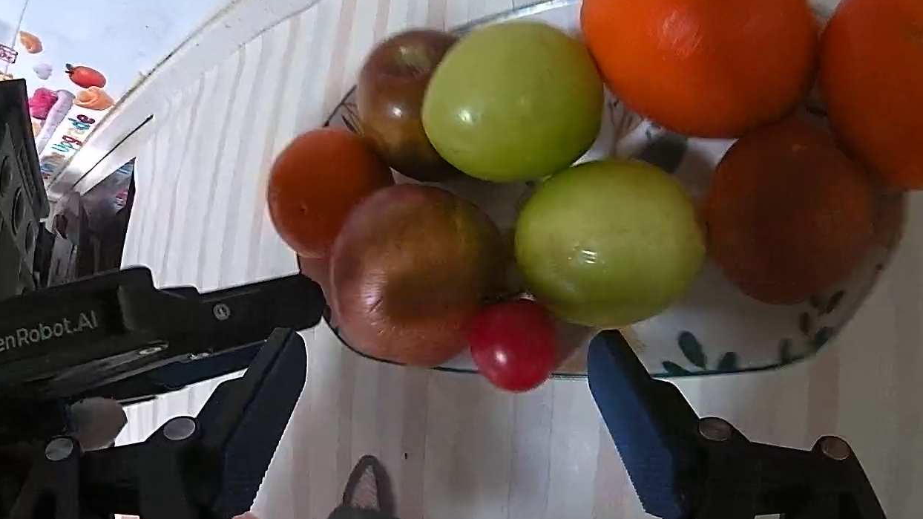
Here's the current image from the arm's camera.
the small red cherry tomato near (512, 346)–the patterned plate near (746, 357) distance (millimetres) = 76
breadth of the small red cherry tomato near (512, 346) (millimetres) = 28
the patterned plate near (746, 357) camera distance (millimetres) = 116
